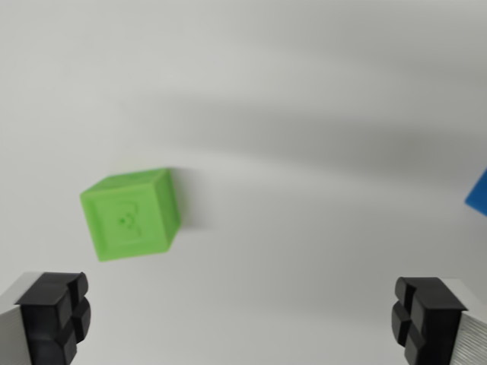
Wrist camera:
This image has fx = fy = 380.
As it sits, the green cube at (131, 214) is 2.1 inches tall.
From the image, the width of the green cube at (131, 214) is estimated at 2.8 inches.
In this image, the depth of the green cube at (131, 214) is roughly 11.3 inches.
